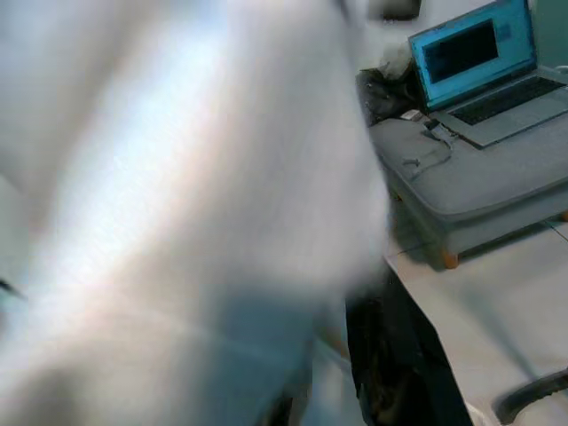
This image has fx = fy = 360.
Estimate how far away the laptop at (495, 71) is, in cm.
94.1
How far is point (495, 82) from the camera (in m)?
0.97
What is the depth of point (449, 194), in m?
0.81
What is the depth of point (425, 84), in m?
0.96
